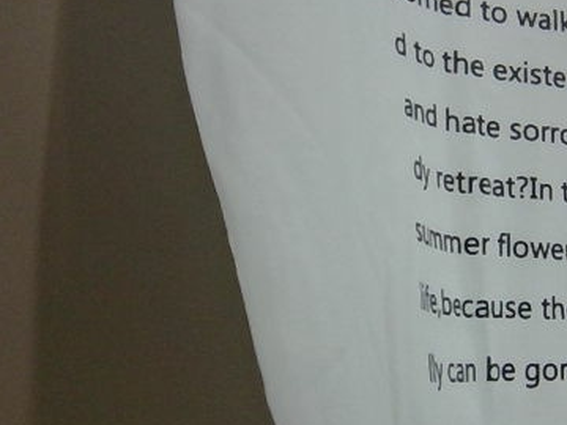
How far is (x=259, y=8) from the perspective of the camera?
0.221 m

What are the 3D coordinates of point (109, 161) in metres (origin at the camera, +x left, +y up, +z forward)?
(0.056, 0.016, 0.240)

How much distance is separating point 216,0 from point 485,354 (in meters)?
0.138

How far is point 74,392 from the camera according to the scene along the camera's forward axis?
229 mm

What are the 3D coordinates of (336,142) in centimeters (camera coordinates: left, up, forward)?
(-1.6, 2.1, 22.0)

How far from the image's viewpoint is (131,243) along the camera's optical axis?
238 mm

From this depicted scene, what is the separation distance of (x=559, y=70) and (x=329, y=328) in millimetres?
125

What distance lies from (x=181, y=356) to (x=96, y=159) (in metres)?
0.069

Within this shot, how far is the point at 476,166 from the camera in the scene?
0.239 metres

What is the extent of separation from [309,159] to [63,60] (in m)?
0.089

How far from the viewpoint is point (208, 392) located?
0.781ft

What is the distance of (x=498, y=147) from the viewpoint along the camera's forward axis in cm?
24.2

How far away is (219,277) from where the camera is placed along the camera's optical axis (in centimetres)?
24.2

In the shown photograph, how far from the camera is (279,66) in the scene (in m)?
0.219

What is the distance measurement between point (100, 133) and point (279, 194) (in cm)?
6.9

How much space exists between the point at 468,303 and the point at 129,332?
109mm

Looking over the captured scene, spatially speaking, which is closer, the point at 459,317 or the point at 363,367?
the point at 363,367

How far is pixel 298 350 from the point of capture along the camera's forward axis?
199 mm

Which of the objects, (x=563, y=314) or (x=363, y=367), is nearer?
(x=363, y=367)

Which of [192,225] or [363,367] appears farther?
[192,225]

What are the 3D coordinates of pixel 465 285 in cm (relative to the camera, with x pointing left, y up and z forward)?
(-5.9, -2.4, 23.3)
